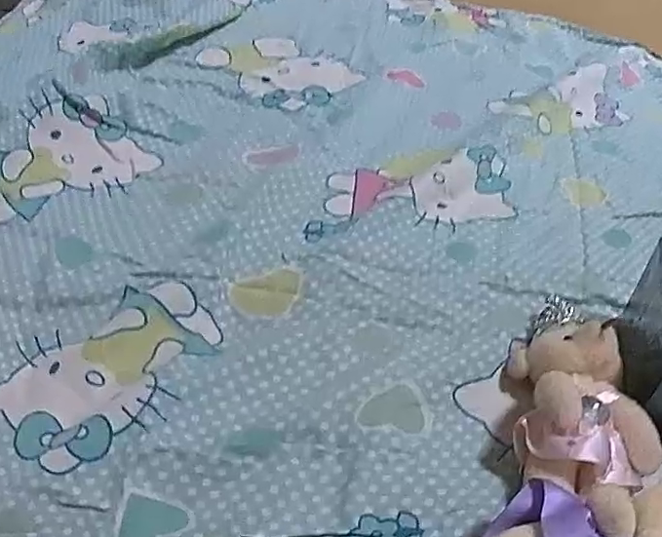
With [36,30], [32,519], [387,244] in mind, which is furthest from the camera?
[36,30]

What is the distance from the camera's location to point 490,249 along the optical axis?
12.87 inches

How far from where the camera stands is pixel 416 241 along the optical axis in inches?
12.88

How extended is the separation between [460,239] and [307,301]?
96mm

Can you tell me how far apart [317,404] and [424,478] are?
0.056 meters

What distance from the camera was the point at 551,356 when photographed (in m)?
0.252

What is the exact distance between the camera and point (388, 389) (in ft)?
0.855

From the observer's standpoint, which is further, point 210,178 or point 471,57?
point 471,57

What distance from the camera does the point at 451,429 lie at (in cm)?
24.8

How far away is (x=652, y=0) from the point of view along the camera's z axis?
63.9 centimetres

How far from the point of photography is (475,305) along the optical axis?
0.978ft

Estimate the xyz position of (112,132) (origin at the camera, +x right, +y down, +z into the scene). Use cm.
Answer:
(-14.7, -9.3, 37.3)

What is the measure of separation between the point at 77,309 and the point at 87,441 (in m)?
0.077

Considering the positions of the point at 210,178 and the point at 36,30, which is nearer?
the point at 210,178

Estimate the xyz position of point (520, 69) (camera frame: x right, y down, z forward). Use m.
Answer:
(0.146, -0.170, 0.463)

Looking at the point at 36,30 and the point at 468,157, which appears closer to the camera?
the point at 468,157

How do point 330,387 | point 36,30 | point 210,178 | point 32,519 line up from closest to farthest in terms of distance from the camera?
point 32,519 < point 330,387 < point 210,178 < point 36,30

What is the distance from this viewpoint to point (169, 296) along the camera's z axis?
0.291m

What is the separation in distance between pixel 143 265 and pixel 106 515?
132 mm

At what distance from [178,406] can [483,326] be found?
151mm

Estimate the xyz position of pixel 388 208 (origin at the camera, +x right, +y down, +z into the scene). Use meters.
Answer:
(0.032, -0.035, 0.343)

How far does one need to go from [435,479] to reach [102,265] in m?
0.200

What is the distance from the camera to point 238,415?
0.248m
